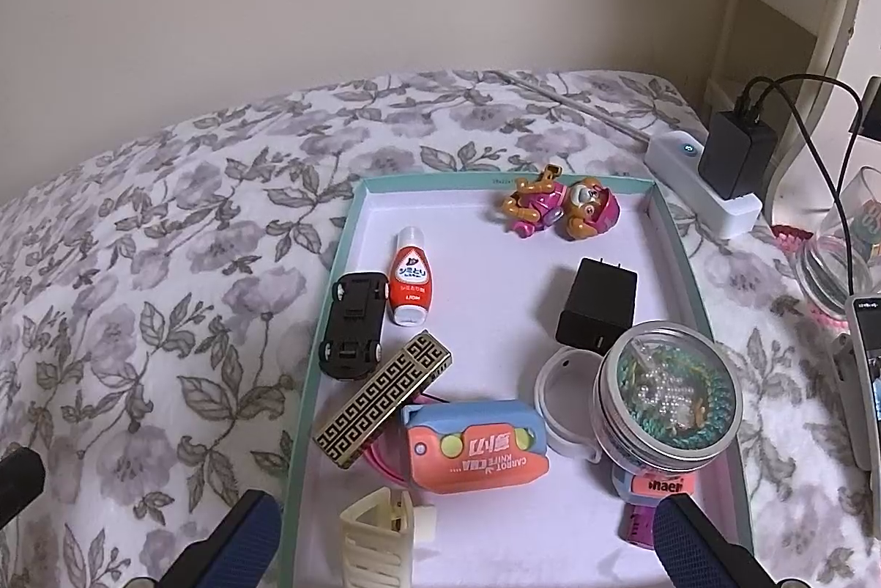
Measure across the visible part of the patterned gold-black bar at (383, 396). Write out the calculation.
Physical size ≈ 8.0 cm
Edge pixels: (326, 455), (438, 341)
Size in pixels = sqrt((438 - 326)^2 + (455 - 341)^2) = 160 px
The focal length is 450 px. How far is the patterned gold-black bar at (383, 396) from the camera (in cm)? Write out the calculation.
Distance = focal length * physical size / size in pixels = 450 * 8.0 / 160 = 22.5 cm
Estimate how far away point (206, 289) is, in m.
0.321
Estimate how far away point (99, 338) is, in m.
0.305
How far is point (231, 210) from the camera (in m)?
0.367
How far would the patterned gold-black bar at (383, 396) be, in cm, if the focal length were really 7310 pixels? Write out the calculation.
Distance = focal length * physical size / size in pixels = 7310 * 8.0 / 160 = 365.5 cm
